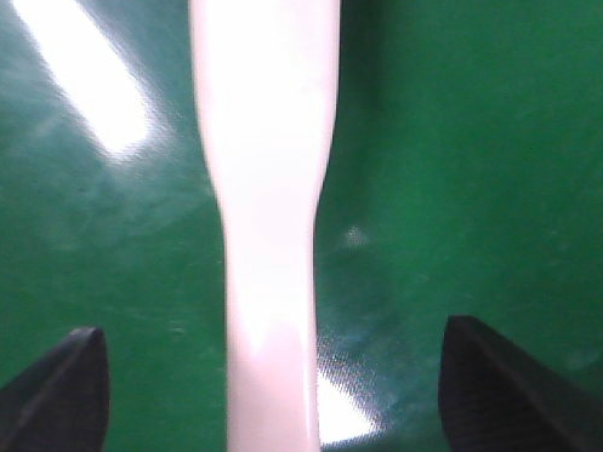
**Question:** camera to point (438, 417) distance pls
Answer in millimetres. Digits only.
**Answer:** 236

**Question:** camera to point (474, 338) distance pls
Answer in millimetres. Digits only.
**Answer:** 120

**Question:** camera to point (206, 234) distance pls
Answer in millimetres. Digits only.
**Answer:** 223

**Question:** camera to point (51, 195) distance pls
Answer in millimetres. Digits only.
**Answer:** 219

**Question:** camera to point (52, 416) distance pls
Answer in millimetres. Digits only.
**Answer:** 101

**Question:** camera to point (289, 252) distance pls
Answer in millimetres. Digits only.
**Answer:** 160

